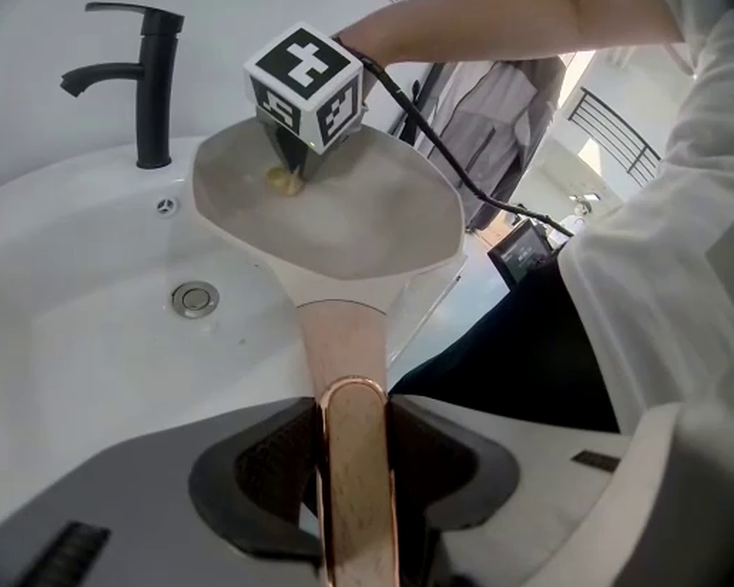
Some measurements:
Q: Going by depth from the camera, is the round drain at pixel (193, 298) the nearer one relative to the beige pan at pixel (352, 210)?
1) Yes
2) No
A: 1) Yes
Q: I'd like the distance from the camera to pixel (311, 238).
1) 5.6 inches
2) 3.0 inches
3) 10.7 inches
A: 3) 10.7 inches
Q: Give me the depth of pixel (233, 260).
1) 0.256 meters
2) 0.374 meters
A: 1) 0.256 meters
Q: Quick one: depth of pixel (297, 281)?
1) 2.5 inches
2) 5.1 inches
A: 2) 5.1 inches
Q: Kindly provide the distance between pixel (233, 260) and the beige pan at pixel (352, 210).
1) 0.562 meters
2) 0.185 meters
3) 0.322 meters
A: 2) 0.185 meters
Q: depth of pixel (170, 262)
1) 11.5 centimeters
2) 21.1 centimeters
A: 2) 21.1 centimeters
